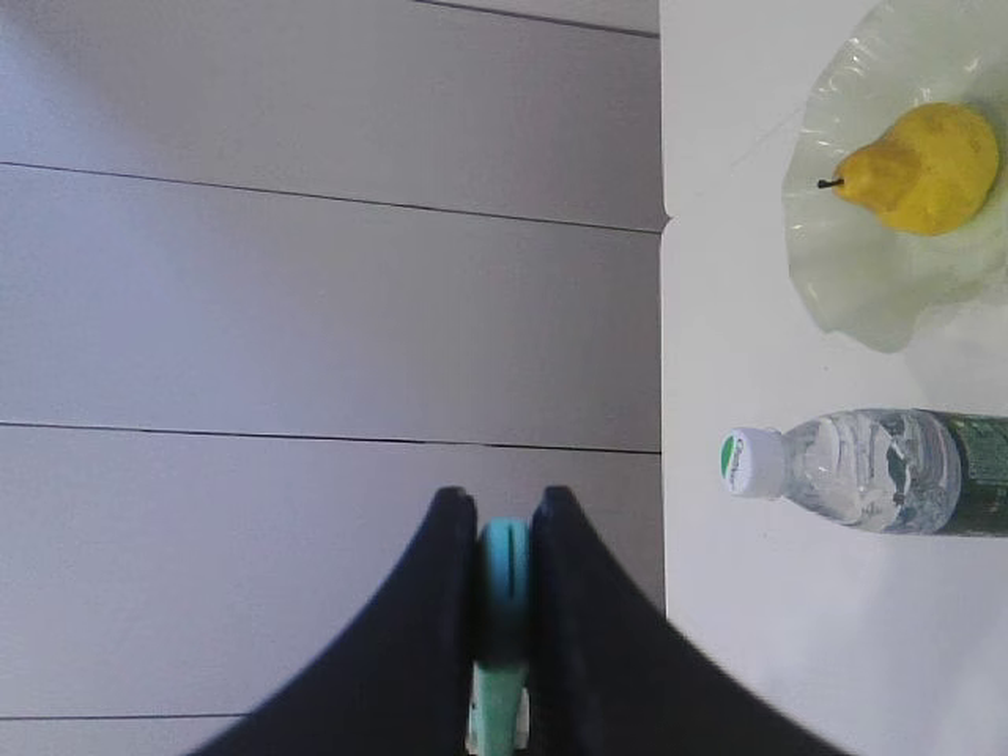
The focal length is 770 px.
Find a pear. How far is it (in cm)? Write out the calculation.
Position in the image: (920, 166)
Edges: (890, 128), (963, 223)
Apparent size = √((963 − 890)² + (223 − 128)²) = 120 px
True size ≈ 7.0 cm
Distance = focal length × true size ÷ apparent size = 770 × 7.0 ÷ 120 = 44.9 cm
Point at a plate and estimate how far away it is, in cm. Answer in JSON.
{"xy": [859, 276], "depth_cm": 52.4}
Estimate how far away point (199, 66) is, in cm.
140.5
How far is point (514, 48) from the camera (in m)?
1.552
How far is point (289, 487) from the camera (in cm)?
136.9
